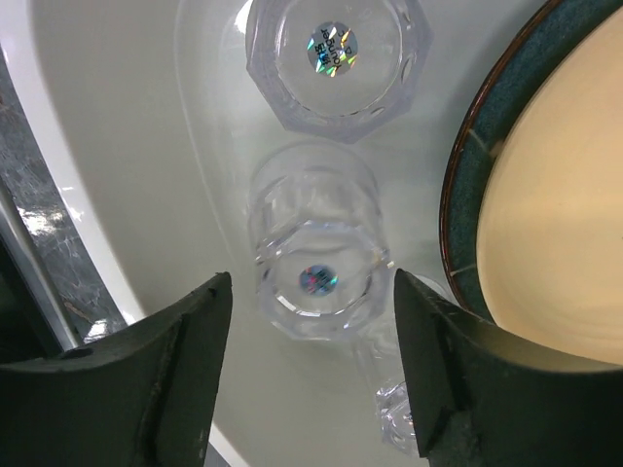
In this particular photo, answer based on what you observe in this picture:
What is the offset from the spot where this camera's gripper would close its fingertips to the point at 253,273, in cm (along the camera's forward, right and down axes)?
(5.3, -3.1, 0.1)

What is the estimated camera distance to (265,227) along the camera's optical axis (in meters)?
0.19

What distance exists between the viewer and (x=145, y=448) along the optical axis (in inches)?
2.94

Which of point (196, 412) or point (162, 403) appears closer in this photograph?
point (162, 403)

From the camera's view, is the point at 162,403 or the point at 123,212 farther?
the point at 123,212

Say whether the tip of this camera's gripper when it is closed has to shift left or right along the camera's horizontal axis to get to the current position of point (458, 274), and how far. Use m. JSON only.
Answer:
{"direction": "right", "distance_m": 0.068}

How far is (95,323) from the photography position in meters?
0.23

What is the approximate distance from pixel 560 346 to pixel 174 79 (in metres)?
0.23

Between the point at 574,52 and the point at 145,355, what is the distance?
0.16 m

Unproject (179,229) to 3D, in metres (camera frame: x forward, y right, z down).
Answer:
(0.148, -0.054, -0.002)

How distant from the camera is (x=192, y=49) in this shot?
0.15 metres

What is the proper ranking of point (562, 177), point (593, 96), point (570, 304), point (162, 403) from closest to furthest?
point (162, 403), point (593, 96), point (562, 177), point (570, 304)

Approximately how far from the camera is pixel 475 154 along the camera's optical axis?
0.493 ft

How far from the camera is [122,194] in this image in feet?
0.39

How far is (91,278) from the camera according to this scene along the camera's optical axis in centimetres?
21.4

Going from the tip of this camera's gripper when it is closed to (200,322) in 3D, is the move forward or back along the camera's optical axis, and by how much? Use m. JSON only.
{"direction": "back", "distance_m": 0.042}

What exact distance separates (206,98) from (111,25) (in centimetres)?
5.4

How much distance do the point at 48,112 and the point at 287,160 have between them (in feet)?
0.33

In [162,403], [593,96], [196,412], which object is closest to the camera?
[162,403]

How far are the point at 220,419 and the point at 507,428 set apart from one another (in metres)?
0.13

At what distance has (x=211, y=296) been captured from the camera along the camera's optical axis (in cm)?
12.0

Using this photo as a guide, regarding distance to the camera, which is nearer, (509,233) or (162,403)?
(162,403)

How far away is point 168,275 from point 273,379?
3.71 inches

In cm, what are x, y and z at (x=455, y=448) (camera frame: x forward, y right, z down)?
(8.5, 3.1, 4.8)

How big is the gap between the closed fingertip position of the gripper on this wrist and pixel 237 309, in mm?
57

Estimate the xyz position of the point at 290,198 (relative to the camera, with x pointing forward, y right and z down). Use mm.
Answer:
(189, -13, -17)

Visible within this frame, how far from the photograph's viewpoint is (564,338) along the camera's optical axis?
0.663 ft
